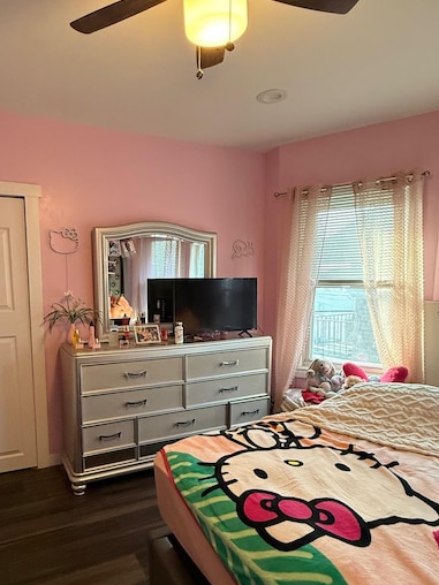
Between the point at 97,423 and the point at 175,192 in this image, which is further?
the point at 175,192

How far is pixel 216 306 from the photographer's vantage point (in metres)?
3.26

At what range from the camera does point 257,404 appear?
10.5 ft

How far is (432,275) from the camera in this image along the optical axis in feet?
9.87

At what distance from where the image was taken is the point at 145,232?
3.13m

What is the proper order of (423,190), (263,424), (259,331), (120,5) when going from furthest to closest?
(259,331)
(423,190)
(263,424)
(120,5)

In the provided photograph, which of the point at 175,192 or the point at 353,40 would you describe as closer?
the point at 353,40

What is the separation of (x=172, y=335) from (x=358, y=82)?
2.06 metres

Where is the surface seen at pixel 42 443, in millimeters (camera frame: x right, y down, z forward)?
(-1360, 1164, 2735)

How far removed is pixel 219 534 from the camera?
1157mm

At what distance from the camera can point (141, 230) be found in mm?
3097

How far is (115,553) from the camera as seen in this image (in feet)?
6.09

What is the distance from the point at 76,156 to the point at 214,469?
2.45 meters

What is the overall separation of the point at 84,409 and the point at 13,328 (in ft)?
2.75

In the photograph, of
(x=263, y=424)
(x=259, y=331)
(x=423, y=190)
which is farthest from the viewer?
(x=259, y=331)

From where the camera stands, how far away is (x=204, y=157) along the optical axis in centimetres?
351

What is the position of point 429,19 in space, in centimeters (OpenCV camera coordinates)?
(90, -118, 201)

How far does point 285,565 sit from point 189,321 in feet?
7.41

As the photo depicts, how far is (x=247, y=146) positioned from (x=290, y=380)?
2.08 m

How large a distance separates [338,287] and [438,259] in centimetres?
71

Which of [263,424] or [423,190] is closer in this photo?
[263,424]

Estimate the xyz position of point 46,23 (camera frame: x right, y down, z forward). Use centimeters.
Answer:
(-78, -117, 180)

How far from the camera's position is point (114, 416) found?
2512mm
